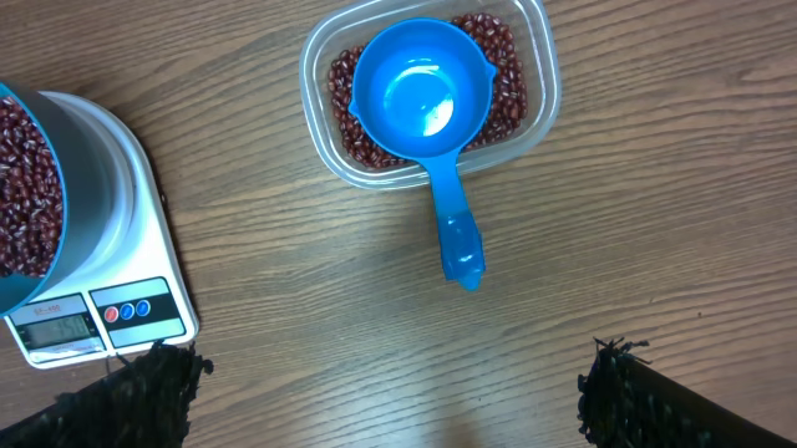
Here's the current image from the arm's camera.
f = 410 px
Q1. How far ahead of your fingertips is the small blue scoop, counting only the way the gripper faces?
A1. Roughly 239 millimeters

Q2. How far ahead of your fingertips is the scale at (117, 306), counting only the way the gripper faces?
A2. Roughly 202 millimeters

Q3. Find the gripper displacement, left-right and up-down in the camera view, that aligns it with the small blue scoop.
A3. Right: 20 millimeters; up: 47 millimeters

Q4. How far do I need to slide sideways to line up with the scale?
A4. Left: 233 millimeters

